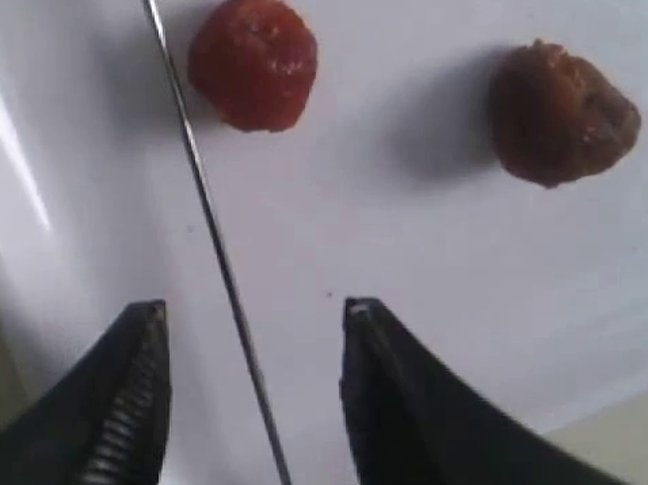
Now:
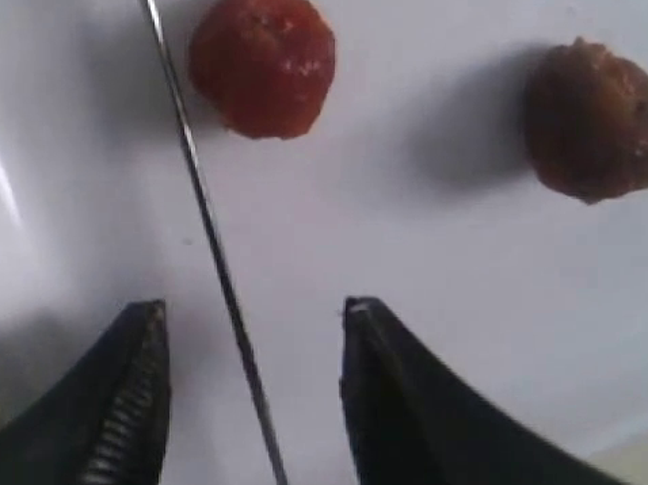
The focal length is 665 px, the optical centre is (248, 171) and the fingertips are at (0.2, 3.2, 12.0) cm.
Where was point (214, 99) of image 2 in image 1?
[212, 97]
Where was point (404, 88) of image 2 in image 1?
[382, 87]
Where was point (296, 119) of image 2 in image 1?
[283, 114]
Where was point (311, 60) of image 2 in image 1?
[295, 61]
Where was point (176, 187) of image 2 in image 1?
[180, 179]
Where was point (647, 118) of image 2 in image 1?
[595, 108]
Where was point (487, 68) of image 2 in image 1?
[456, 68]
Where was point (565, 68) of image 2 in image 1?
[525, 67]
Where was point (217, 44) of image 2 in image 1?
[213, 49]
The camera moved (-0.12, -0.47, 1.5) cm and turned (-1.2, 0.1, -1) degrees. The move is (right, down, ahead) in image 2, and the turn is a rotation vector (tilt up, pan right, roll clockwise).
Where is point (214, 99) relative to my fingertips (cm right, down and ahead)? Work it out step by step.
Same point in image 1: (212, 97)
Lens distortion: small
Corrected for the turn = (212, 97) rotated by (1.2, -0.1, 1) degrees = (212, 82)
Shift in y = 82 - 99 = -17 px
Pixels from centre = 82 - 171 = -89 px
Depth = (focal length * move down - pixels from centre * move ahead) / shift = (665 * (-0.47) - (-89) * 1.5) / (-17) = (-312.55 - (-133.5)) / (-17) = -179.05 / (-17) = 10.5 cm
Right of the camera = (x - centre x) * depth / focal length = (214 - 248) * 10.5 / 665 = -0.5 cm
Down from the camera = (y - centre y) * depth / focal length = (99 - 171) * 10.5 / 665 = -1.1 cm
From the fingertips = (right, down, depth) - fingertips = (-0.5, -1.1, 10.5) - (0.2, 3.2, 12.0) = (-0.7, -4.3, -1.5) cm
Would closing now pinch that exact spot? no
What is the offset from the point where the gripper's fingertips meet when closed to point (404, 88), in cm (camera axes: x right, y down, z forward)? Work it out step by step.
Same point in image 1: (382, 87)
Lens distortion: small
Corrected for the turn = (382, 87) rotated by (1.2, -0.1, 1) degrees = (383, 75)
Shift in x = 383 - 404 = -21 px
Pixels from centre = 383 - 248 = 135 px
Depth = (focal length * move right - pixels from centre * move ahead) / shift = (665 * (-0.12) - 135 * 1.5) / (-21) = (-79.8 - 202.5) / (-21) = -282.3 / (-21) = 13.4 cm
Right of the camera = (x - centre x) * depth / focal length = (404 - 248) * 13.4 / 665 = 3.1 cm
Down from the camera = (y - centre y) * depth / focal length = (88 - 171) * 13.4 / 665 = -1.7 cm
From the fingertips = (right, down, depth) - fingertips = (3.1, -1.7, 13.4) - (0.2, 3.2, 12.0) = (2.9, -4.9, 1.4) cm
Would closing now pinch that exact spot? no
